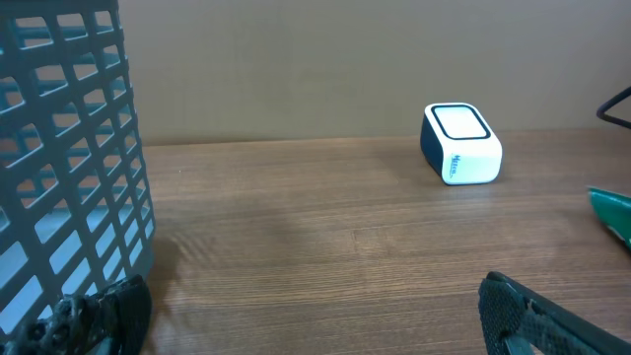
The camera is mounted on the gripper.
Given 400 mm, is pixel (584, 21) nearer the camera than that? no
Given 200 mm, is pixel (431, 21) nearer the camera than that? no
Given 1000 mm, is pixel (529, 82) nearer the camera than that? yes
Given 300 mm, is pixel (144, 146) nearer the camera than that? no
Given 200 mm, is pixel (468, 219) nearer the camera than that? no
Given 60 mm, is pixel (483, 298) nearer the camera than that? no
